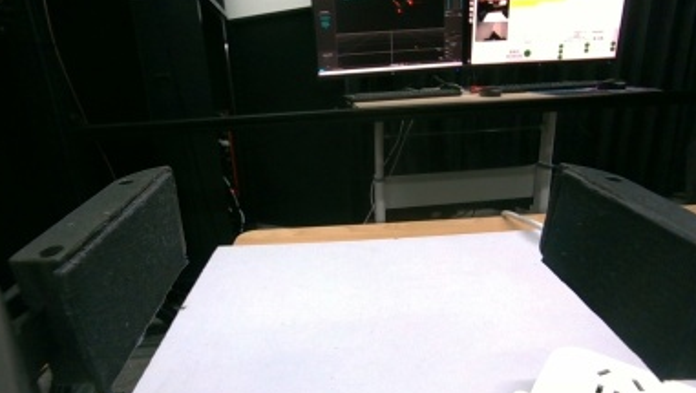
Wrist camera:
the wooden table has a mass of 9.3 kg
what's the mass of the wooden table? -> the wooden table has a mass of 9.3 kg.
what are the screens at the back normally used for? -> displaying computer output
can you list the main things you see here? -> two dark gripper jaws, a white board or sheet, a wooden table, a white object with dark slots, a desk, two monitors, cables, black curtains
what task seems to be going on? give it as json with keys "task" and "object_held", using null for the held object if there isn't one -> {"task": "unclear, the open gripper is over a mostly empty white surface", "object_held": null}
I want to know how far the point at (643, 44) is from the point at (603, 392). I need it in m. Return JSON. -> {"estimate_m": 2.90}
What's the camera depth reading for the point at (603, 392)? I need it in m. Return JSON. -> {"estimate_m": 0.19}
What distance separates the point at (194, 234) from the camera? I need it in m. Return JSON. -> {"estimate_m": 1.61}
